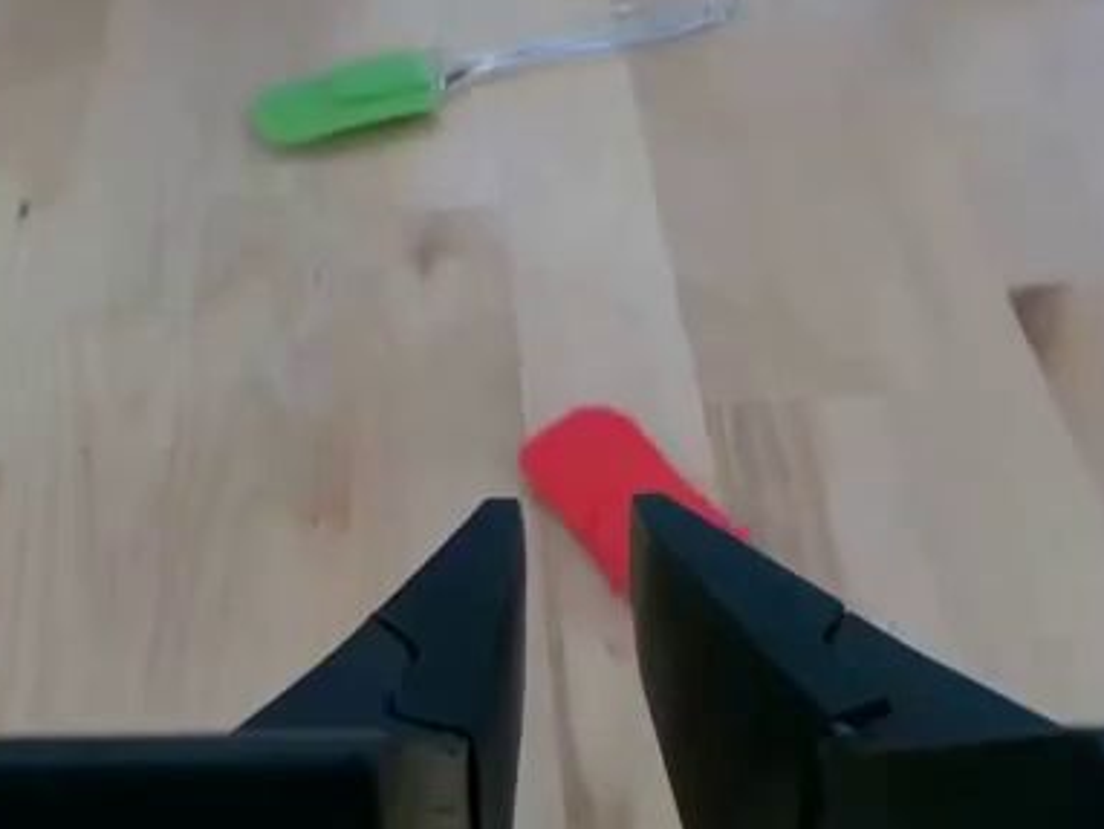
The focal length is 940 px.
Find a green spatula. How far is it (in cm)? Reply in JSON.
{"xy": [391, 85], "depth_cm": 31.3}
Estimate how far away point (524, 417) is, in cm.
25.0
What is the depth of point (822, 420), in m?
0.246
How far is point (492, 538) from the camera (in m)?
0.092
